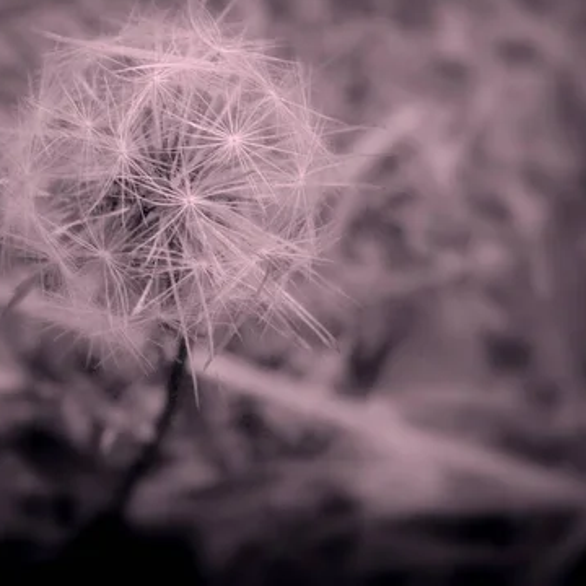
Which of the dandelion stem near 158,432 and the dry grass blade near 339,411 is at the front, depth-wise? For the dandelion stem near 158,432 versus the dry grass blade near 339,411, closer to the camera is the dandelion stem.
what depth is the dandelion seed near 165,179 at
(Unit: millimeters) The dandelion seed near 165,179 appears at a camera distance of 95 mm.
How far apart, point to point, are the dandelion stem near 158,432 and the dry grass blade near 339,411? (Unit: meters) Taking depth into account, the dandelion stem near 158,432 and the dry grass blade near 339,411 are 0.033 m apart.
